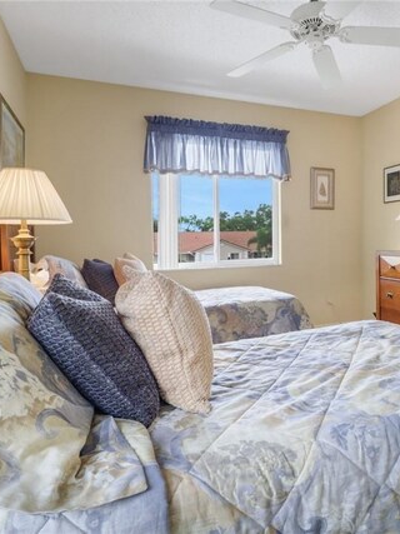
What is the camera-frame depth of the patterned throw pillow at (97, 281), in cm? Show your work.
Opposite edges: (82, 265), (118, 288)
Real size across the line of sight ≈ 27.1 cm
Size in the image = √((118 − 82)² + (288 − 265)²) = 43 px
Focal length ≈ 390 px
Depth = focal length × real size / size in the image = 390 × 27.1 / 43 = 245.8 cm
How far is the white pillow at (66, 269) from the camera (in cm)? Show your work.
Opposite edges: (30, 278), (82, 275)
Real size across the line of sight ≈ 31.9 cm
Size in the image = √((82 − 30)² + (278 − 275)²) = 52 px
Depth = focal length × real size / size in the image = 390 × 31.9 / 52 = 239.2 cm
